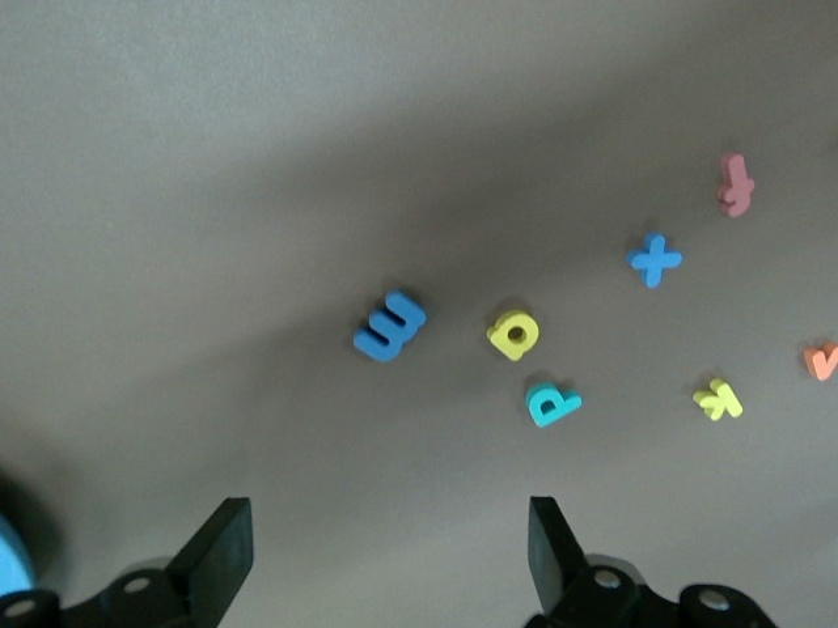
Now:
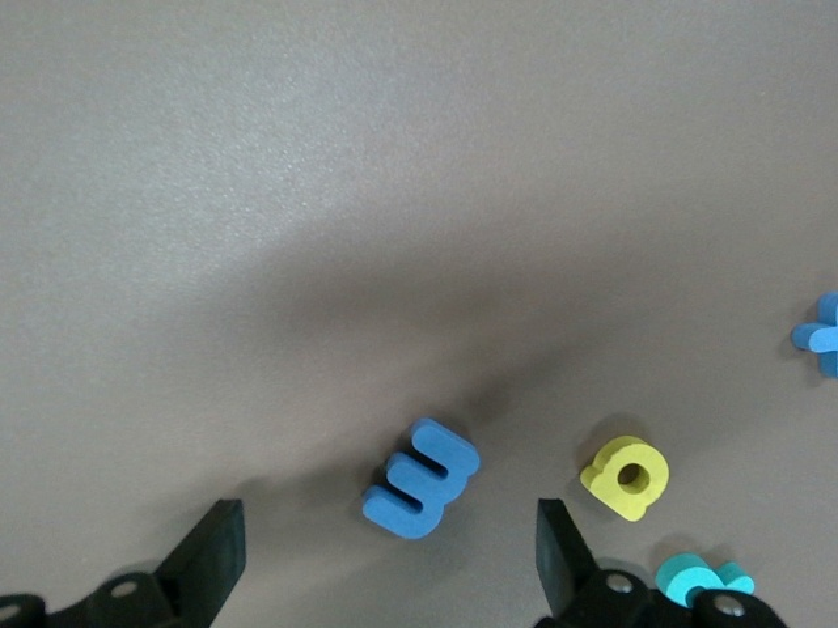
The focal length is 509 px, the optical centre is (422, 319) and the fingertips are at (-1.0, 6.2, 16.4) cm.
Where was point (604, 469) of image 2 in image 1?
[499, 328]
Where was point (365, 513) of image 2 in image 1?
[354, 344]
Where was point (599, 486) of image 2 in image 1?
[496, 338]
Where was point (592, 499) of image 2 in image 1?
[492, 346]
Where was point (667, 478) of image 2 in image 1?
[537, 336]
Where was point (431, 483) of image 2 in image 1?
[395, 329]
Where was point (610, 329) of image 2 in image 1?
[513, 239]
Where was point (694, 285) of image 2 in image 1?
[568, 217]
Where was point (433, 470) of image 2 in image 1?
[397, 321]
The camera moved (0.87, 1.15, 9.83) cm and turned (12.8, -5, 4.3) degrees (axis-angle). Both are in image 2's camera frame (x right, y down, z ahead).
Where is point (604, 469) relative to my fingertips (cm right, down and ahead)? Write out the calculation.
Same point in image 1: (499, 328)
Lens distortion: small
Corrected for the turn = (499, 328) rotated by (-12.8, 5, -4.3) degrees = (553, 437)
Shift in x = 553 - 604 = -51 px
Pixels from centre = 553 - 422 = 131 px
Depth = (focal length * move right - pixels from centre * move ahead) / shift = (509 * 0.87 - 131 * 9.83) / (-51) = (442.83 - 1287.73) / (-51) = -844.9 / (-51) = 16.6 cm
Right of the camera = (x - centre x) * depth / focal length = (604 - 422) * 16.6 / 509 = 5.9 cm
Down from the camera = (y - centre y) * depth / focal length = (469 - 319) * 16.6 / 509 = 4.9 cm
From the fingertips = (right, down, depth) - fingertips = (5.9, 4.9, 16.6) - (-1.0, 6.2, 16.4) = (6.9, -1.3, 0.2) cm
Between the fingers? no
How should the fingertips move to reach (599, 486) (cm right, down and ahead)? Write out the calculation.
Same point in image 1: (496, 338)
Lens distortion: small
Corrected for the turn = (496, 338) rotated by (-12.8, 5, -4.3) degrees = (551, 448)
Shift in x = 551 - 599 = -48 px
Pixels from centre = 551 - 422 = 129 px
Depth = (focal length * move right - pixels from centre * move ahead) / shift = (509 * 0.87 - 129 * 9.83) / (-48) = (442.83 - 1268.07) / (-48) = -825.24 / (-48) = 17.2 cm
Right of the camera = (x - centre x) * depth / focal length = (599 - 422) * 17.2 / 509 = 6.0 cm
Down from the camera = (y - centre y) * depth / focal length = (486 - 319) * 17.2 / 509 = 5.6 cm
From the fingertips = (right, down, depth) - fingertips = (6.0, 5.6, 17.2) - (-1.0, 6.2, 16.4) = (7.0, -0.6, 0.8) cm
Between the fingers? no
